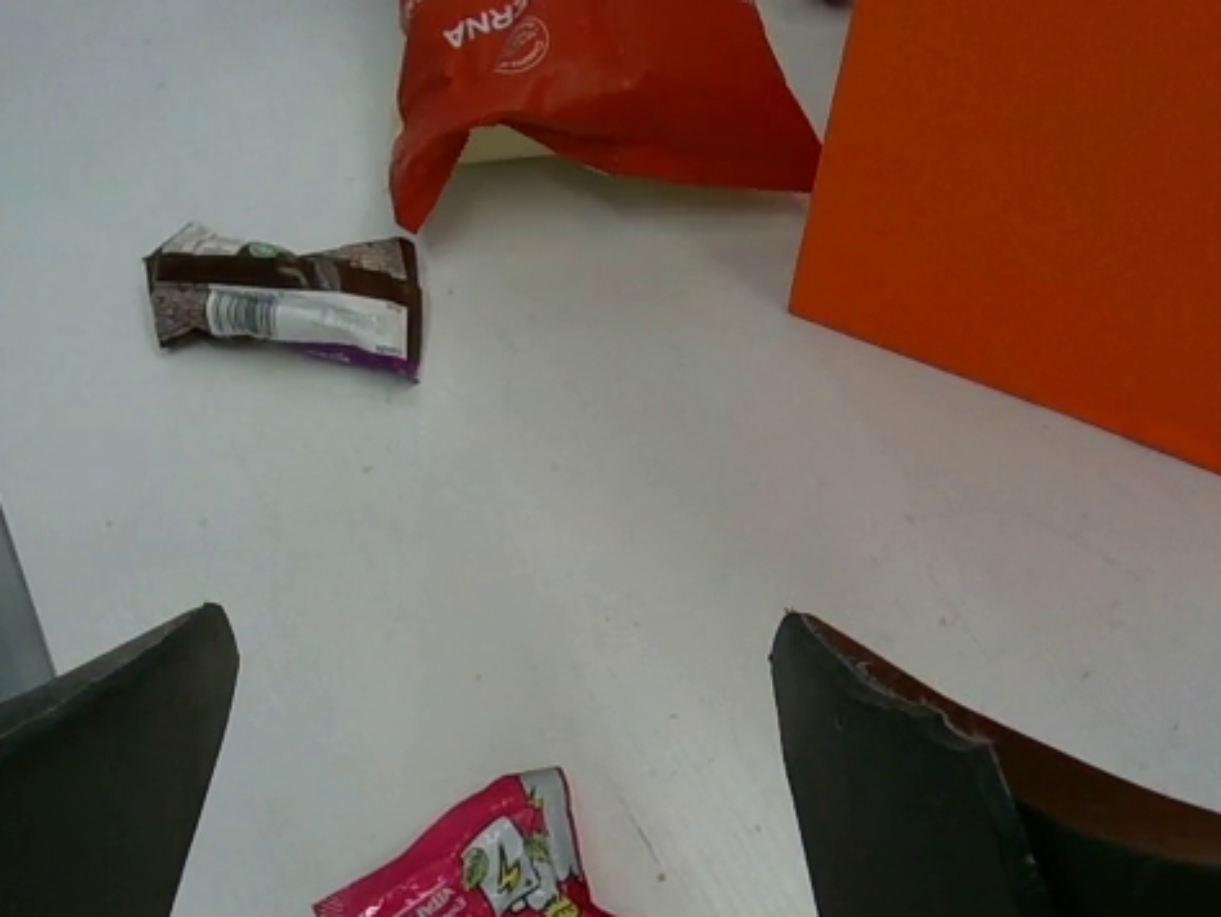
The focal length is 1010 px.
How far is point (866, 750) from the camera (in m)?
0.11
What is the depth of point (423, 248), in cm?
43.9
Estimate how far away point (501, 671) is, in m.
0.35
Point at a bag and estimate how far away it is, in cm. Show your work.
Position in the image: (586, 21)
Endpoints: (405, 60), (776, 60)
Span in pixels = 776 - 405 = 371 px
Real span ~ 14.8 cm
Depth = focal length * real span / span in pixels = 1010 * 14.8 / 371 = 40.3 cm
